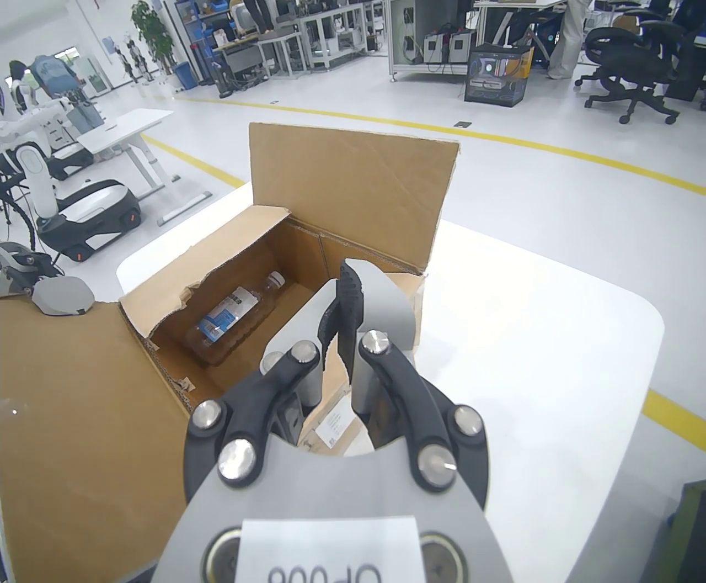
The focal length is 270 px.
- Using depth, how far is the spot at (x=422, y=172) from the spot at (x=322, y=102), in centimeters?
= 351.1
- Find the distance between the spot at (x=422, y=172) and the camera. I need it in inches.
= 9.1
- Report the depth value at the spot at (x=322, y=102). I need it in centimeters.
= 305.7
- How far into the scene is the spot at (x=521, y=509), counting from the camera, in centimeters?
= 25.2
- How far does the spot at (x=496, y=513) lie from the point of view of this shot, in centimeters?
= 25.5
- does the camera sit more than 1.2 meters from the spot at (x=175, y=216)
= Yes
